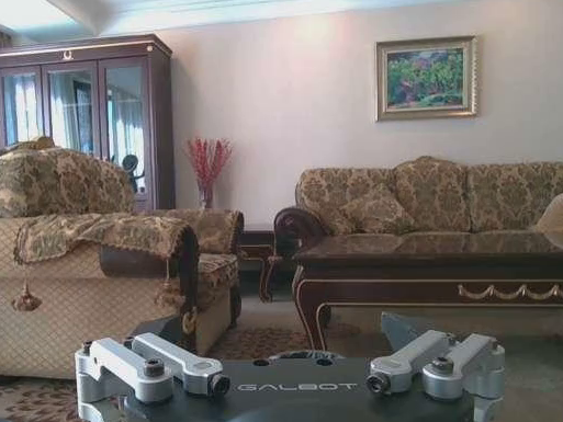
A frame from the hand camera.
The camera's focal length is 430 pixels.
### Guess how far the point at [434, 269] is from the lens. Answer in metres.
1.64m

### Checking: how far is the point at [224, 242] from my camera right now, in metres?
2.29m

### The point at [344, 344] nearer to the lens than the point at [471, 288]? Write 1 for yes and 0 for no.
0

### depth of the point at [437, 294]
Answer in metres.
1.65m

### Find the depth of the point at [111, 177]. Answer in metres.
2.31m

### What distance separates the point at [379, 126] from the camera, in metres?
3.70m

